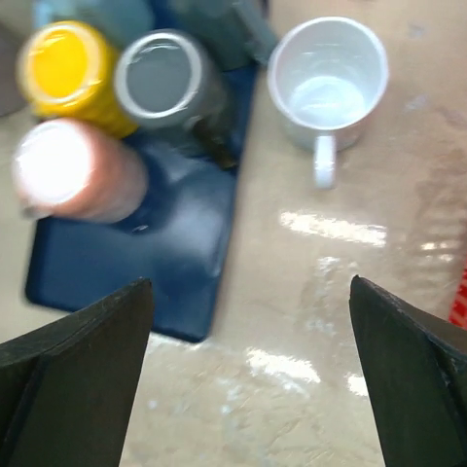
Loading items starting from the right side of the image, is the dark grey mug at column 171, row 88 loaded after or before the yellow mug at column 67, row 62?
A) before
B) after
A
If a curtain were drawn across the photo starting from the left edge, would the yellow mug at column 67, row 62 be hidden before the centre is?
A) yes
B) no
A
